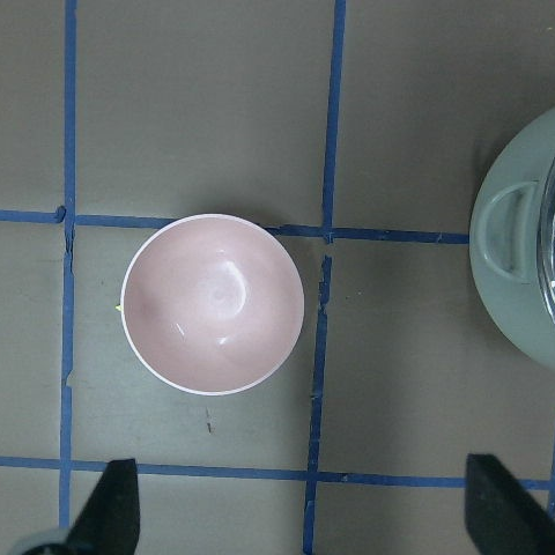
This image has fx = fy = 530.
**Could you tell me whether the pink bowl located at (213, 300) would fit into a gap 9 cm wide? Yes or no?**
No

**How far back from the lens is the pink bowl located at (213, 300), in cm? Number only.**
49.4

